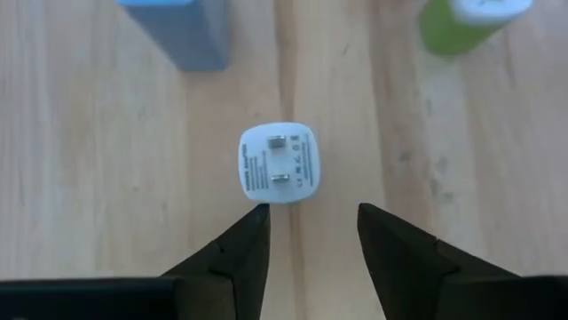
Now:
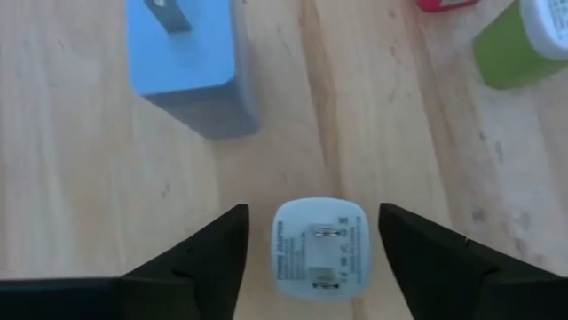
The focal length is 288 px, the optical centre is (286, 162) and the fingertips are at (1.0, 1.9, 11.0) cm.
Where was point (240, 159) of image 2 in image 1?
[208, 93]
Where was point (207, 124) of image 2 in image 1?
[179, 48]
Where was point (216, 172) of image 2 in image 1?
[186, 101]
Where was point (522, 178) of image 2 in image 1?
[445, 130]
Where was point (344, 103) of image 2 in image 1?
[303, 54]
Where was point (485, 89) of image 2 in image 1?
[425, 54]
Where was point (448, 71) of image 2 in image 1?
[396, 35]
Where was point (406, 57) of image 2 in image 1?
[362, 18]
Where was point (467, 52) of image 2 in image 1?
[414, 22]
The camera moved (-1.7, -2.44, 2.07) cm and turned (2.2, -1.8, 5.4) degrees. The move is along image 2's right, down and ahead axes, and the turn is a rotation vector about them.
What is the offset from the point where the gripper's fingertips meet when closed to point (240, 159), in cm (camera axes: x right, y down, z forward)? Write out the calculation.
In image 1: (208, 93)
Lens distortion: small
With the camera's turn undone = (208, 93) rotated by (-2.2, 1.8, -5.4) degrees = (213, 112)
Parallax in y = 112 − 159 = -47 px
Pixels from centre = 112 − 162 = -50 px
Depth = (focal length × move down − pixels from centre × move ahead) / parallax = (288 × (-2.44) − (-50) × 2.07) / (-47) = (-702.72 − (-103.5)) / (-47) = -599.22 / (-47) = 12.7 cm
Right of the camera = (x − centre x) × depth / focal length = (240 − 286) × 12.7 / 288 = -2.0 cm
Down from the camera = (y − centre y) × depth / focal length = (159 − 162) × 12.7 / 288 = -0.1 cm
From the fingertips = (right, down, depth) − fingertips = (-2.0, -0.1, 12.7) − (1.0, 1.9, 11.0) = (-3.0, -2.0, 1.7) cm
Between the fingers? no
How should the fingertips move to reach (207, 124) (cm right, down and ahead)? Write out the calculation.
In image 1: (179, 48)
Lens distortion: small
With the camera's turn undone = (179, 48) rotated by (-2.2, 1.8, -5.4) degrees = (181, 72)
Parallax in y = 72 − 124 = -52 px
Pixels from centre = 72 − 162 = -90 px
Depth = (focal length × move down − pixels from centre × move ahead) / parallax = (288 × (-2.44) − (-90) × 2.07) / (-52) = (-702.72 − (-186.3)) / (-52) = -516.42 / (-52) = 9.9 cm
Right of the camera = (x − centre x) × depth / focal length = (207 − 286) × 9.9 / 288 = -2.7 cm
Down from the camera = (y − centre y) × depth / focal length = (124 − 162) × 9.9 / 288 = -1.3 cm
From the fingertips = (right, down, depth) − fingertips = (-2.7, -1.3, 9.9) − (1.0, 1.9, 11.0) = (-3.7, -3.2, -1.1) cm
Between the fingers? no
